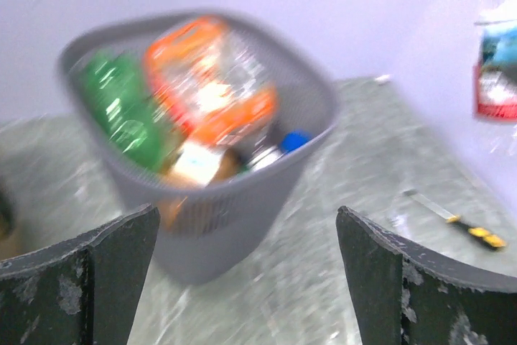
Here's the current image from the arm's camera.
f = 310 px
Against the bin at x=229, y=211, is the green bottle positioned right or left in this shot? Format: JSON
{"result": "left"}
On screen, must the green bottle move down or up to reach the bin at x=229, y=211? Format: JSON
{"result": "down"}
